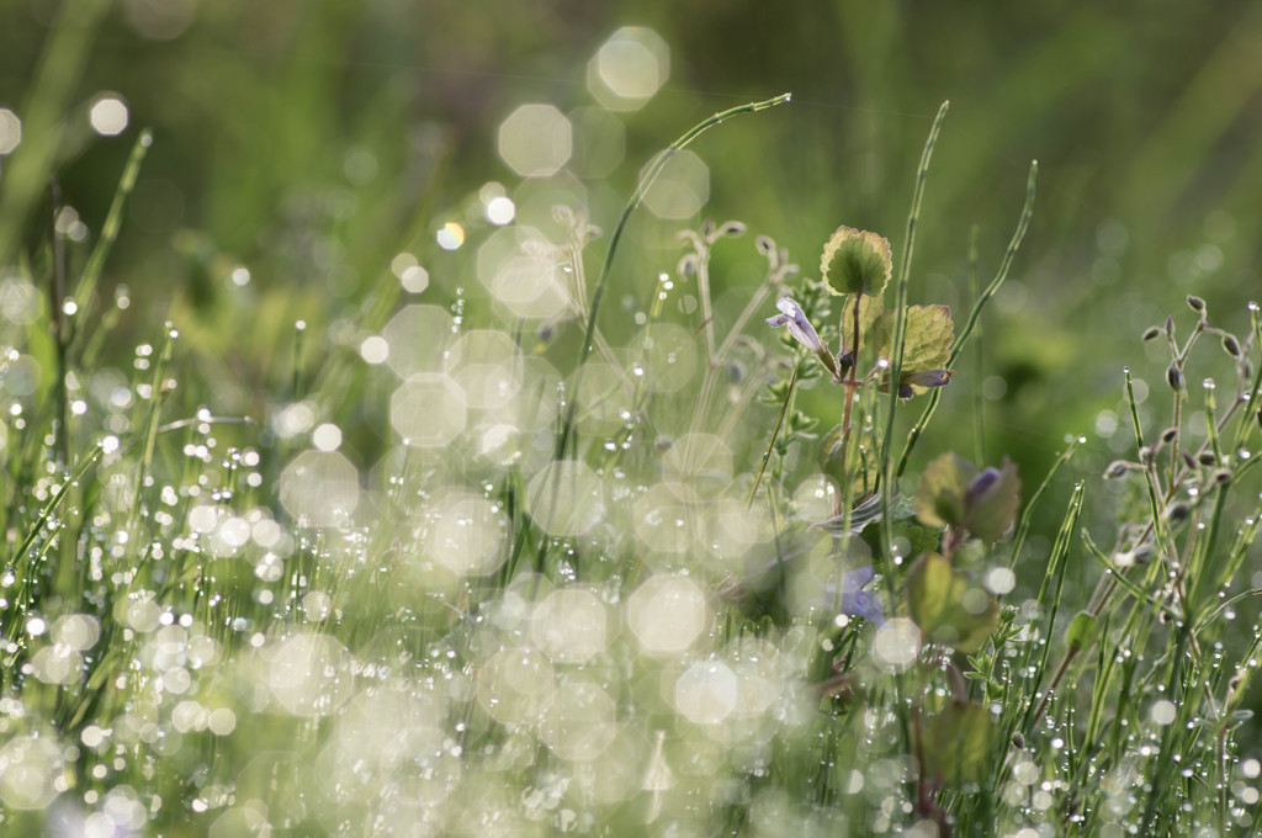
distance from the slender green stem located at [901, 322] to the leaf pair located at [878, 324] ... 3.1 centimeters
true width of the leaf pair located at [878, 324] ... 2.1 centimeters
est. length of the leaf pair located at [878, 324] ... 3.6 centimeters
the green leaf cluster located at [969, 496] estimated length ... 1.9 centimeters
